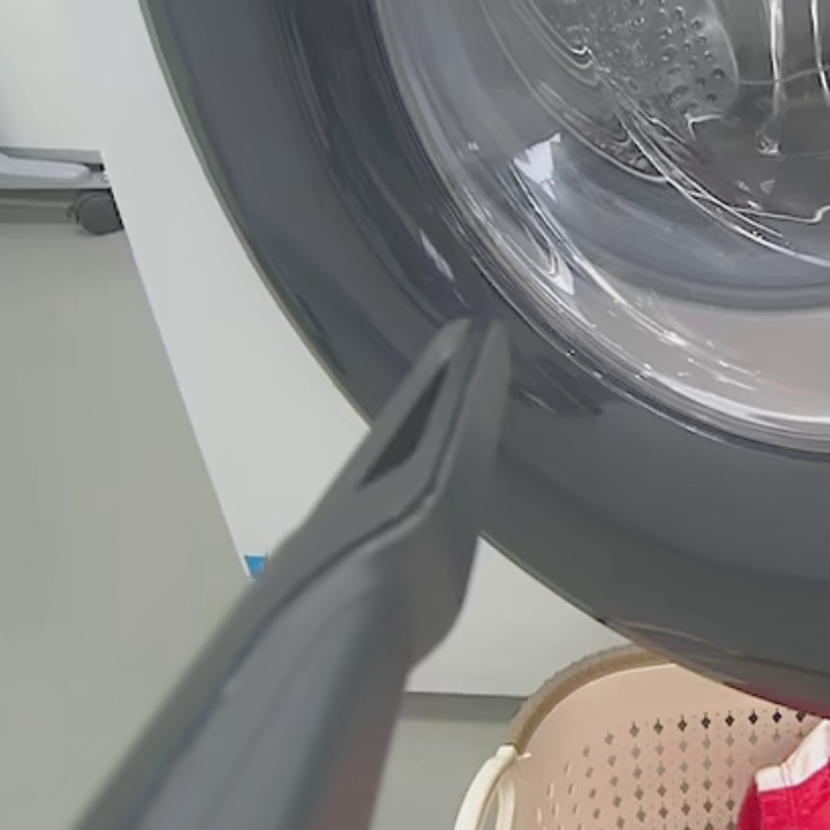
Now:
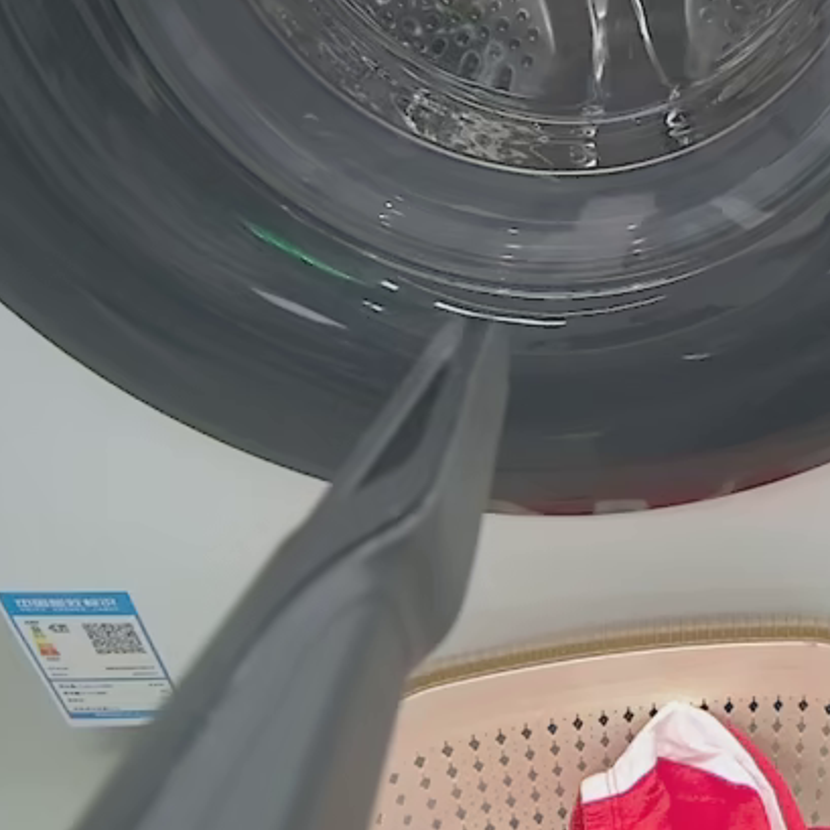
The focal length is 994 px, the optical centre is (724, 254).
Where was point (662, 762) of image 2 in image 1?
out of view
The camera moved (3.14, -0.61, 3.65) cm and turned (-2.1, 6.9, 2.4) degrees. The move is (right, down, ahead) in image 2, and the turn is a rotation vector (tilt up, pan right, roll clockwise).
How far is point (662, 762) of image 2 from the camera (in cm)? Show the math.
In image 1: out of view, so can't triangulate
Estimated depth ≈ 43.9 cm
